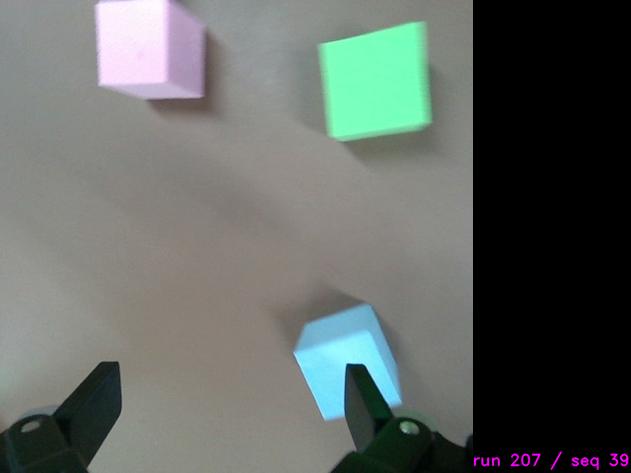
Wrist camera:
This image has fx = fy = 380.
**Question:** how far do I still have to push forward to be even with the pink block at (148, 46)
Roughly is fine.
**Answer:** 0.14 m

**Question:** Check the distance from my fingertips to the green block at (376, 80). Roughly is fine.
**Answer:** 0.20 m

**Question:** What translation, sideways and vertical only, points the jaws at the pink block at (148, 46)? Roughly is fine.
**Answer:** left 0.07 m and up 0.20 m

